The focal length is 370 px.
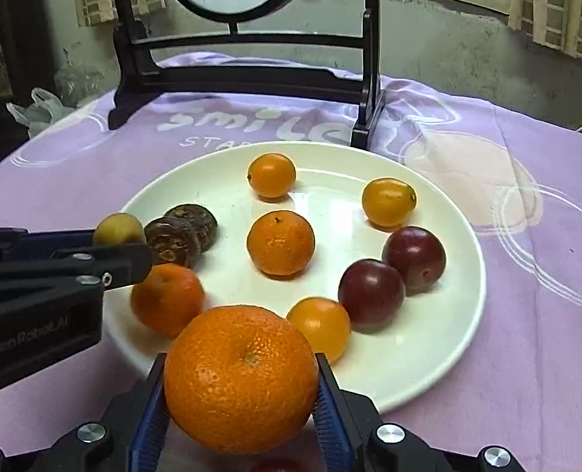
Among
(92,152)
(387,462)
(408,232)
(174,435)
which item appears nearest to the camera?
(387,462)

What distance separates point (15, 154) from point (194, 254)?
396 mm

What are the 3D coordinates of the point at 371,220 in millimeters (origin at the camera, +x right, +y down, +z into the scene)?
(62, -12, 281)

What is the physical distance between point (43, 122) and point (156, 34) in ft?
1.612

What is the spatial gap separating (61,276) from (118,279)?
4.3cm

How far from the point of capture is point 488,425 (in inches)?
6.63

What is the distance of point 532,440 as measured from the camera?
0.156m

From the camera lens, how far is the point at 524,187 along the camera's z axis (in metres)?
0.317

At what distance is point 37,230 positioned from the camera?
0.986 feet

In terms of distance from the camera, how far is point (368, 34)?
1.151 feet

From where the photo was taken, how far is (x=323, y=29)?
94.5cm

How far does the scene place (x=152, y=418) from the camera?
0.079 metres

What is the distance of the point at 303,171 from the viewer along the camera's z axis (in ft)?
1.075

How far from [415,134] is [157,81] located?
367 mm

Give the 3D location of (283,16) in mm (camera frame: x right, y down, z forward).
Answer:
(-2, -641, 951)

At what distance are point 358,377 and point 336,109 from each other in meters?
0.352

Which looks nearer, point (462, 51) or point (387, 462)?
point (387, 462)

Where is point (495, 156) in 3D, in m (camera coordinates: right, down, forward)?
(0.224, -0.089, 0.355)

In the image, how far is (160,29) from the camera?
1083 millimetres

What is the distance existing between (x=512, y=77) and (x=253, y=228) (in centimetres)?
96.6

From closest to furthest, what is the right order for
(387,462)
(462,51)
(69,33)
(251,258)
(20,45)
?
(387,462)
(251,258)
(462,51)
(20,45)
(69,33)

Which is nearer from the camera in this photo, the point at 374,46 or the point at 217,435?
the point at 217,435

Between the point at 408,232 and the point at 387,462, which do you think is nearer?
the point at 387,462
